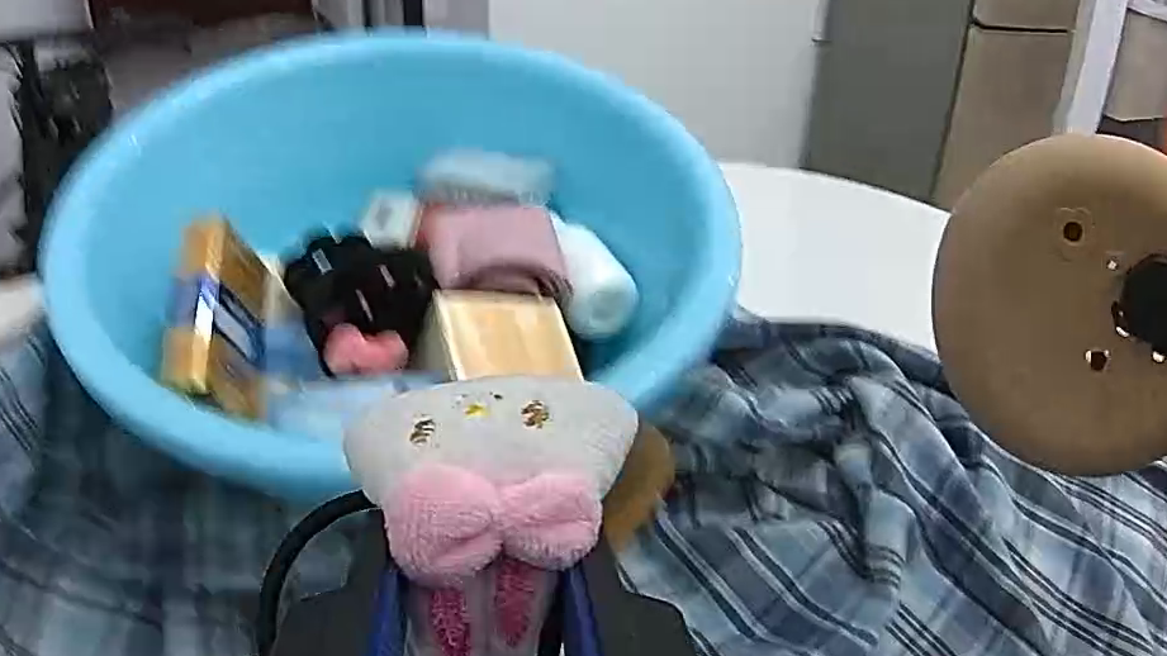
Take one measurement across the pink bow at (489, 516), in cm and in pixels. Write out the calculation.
Physical size ≈ 3.0 cm
Edge pixels: (386, 531), (598, 502)
Size in the image = √((598 − 386)² + (531 − 502)²) = 214 px
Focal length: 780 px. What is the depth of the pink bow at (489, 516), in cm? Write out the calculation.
Depth = focal length × physical size ÷ size in the image = 780 × 3.0 ÷ 214 = 10.9 cm
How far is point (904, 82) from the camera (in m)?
1.63
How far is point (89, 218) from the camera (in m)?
0.31
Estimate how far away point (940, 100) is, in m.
1.54
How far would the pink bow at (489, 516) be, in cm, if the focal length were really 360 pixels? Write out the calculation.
Depth = focal length × physical size ÷ size in the image = 360 × 3.0 ÷ 214 = 5.0 cm
